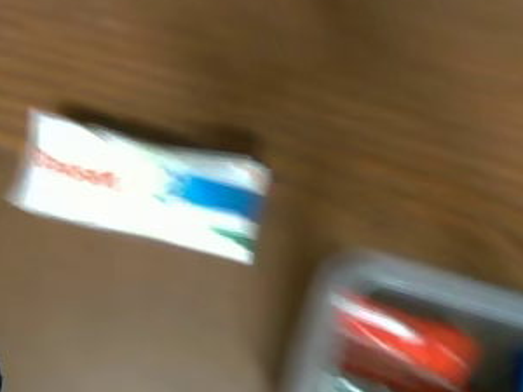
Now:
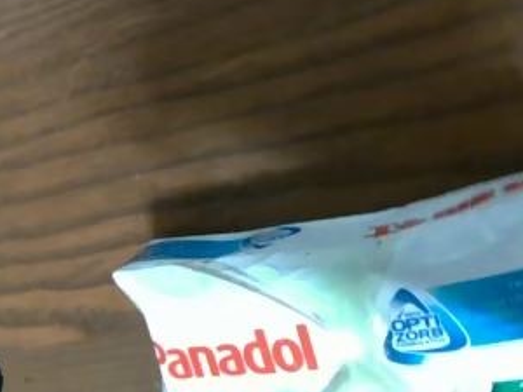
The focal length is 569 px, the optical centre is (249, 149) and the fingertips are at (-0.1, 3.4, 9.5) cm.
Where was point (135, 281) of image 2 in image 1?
[51, 122]
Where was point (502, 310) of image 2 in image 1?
[215, 198]
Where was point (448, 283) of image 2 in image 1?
[199, 178]
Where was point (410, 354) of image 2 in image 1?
[168, 199]
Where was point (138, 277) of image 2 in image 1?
[54, 121]
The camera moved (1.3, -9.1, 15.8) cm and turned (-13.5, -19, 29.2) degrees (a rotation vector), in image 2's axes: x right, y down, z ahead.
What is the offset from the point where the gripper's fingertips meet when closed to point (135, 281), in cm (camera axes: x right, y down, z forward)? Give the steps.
Match in image 1: (51, 122)
Lens distortion: small
Without the rotation = (51, 122) rotated by (13.5, 19, -29.2) degrees = (216, 46)
Disparity in y = 46 - 281 = -235 px
Pixels from centre = 46 - 149 = -103 px
Depth = (focal length * move down - pixels from centre * move ahead) / disparity = (569 * (-9.1) - (-103) * 15.8) / (-235) = (-5177.9 - (-1627.4)) / (-235) = -3550.5 / (-235) = 15.1 cm
Right of the camera = (x - centre x) * depth / focal length = (135 - 249) * 15.1 / 569 = -3.0 cm
Down from the camera = (y - centre y) * depth / focal length = (281 - 149) * 15.1 / 569 = 3.5 cm
From the fingertips = (right, down, depth) - fingertips = (-3.0, 3.5, 15.1) - (-0.1, 3.4, 9.5) = (-2.9, 0.1, 5.6) cm
Between the fingers? no
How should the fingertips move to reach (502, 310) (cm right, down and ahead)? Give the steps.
Match in image 1: (215, 198)
Lens distortion: small
Without the rotation = (215, 198) rotated by (13.5, 19, -29.2) degrees = (396, 29)
Disparity in y = 29 - 310 = -281 px
Pixels from centre = 29 - 149 = -120 px
Depth = (focal length * move down - pixels from centre * move ahead) / disparity = (569 * (-9.1) - (-120) * 15.8) / (-281) = (-5177.9 - (-1896)) / (-281) = -3281.9 / (-281) = 11.7 cm
Right of the camera = (x - centre x) * depth / focal length = (502 - 249) * 11.7 / 569 = 5.2 cm
Down from the camera = (y - centre y) * depth / focal length = (310 - 149) * 11.7 / 569 = 3.3 cm
From the fingertips = (right, down, depth) - fingertips = (5.2, 3.3, 11.7) - (-0.1, 3.4, 9.5) = (5.3, -0.1, 2.2) cm
Between the fingers? no
